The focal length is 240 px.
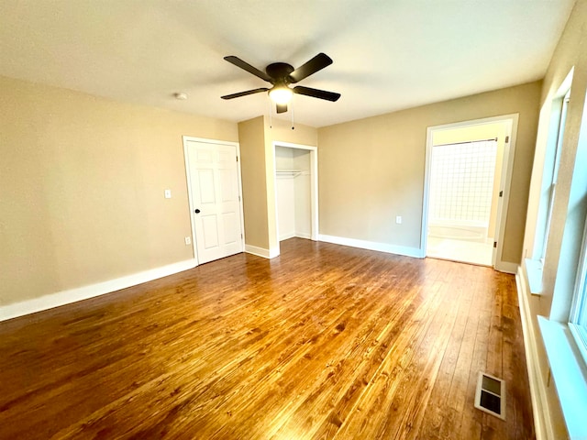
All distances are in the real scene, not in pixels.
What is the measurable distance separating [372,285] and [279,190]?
3.18m

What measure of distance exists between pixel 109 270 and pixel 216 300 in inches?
61.2

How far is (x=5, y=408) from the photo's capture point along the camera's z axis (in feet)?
4.96

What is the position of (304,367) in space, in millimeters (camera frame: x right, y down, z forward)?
(78, 1087, 1768)

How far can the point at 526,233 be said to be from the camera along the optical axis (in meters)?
2.89

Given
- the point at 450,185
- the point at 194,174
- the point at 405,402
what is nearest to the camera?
the point at 405,402

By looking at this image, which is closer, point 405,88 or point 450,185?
point 405,88

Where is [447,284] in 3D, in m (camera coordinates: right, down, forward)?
(1.95, 0.82, 3.04)

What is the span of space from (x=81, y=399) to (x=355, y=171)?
4.55 m

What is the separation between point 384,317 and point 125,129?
12.6ft

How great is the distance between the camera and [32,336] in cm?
222

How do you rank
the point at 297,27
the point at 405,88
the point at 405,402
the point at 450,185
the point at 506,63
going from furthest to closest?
the point at 450,185 → the point at 405,88 → the point at 506,63 → the point at 297,27 → the point at 405,402

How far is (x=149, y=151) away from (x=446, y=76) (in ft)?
12.6

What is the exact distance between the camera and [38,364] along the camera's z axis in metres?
1.89

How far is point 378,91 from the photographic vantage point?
9.93ft

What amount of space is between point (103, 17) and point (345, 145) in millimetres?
3875

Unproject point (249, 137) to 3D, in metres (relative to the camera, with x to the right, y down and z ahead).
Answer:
(-0.77, -1.46, 4.21)

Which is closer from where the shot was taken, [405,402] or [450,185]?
[405,402]

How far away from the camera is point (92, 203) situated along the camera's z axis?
294 cm

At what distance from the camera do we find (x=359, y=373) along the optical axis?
5.55 feet

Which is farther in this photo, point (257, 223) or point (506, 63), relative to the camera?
point (257, 223)

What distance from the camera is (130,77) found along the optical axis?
244 centimetres

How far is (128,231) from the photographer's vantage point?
128 inches
